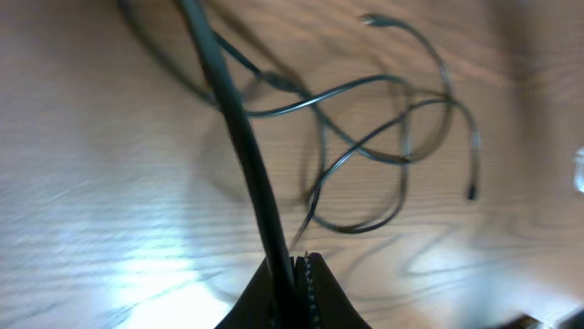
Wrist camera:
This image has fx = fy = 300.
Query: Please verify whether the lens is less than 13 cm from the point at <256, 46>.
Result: no
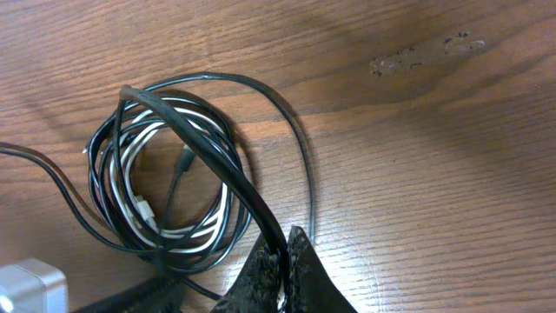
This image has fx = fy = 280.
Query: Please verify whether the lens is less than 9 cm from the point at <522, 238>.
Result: no
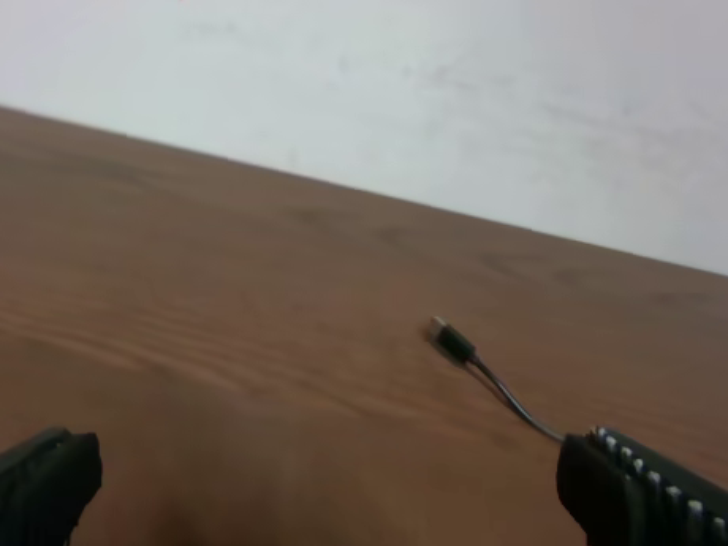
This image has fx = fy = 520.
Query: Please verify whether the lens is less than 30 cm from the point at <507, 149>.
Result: no
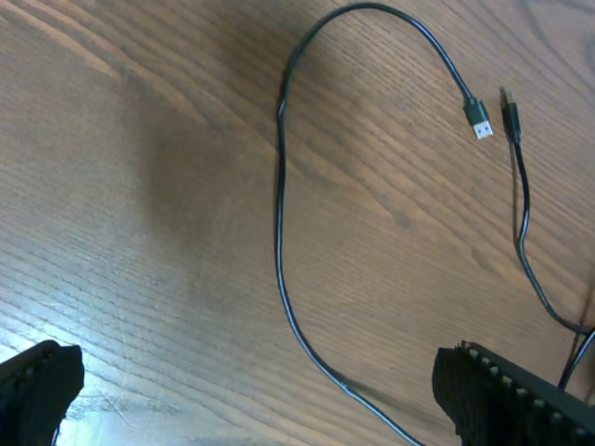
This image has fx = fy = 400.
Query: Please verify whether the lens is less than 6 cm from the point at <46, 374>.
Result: no
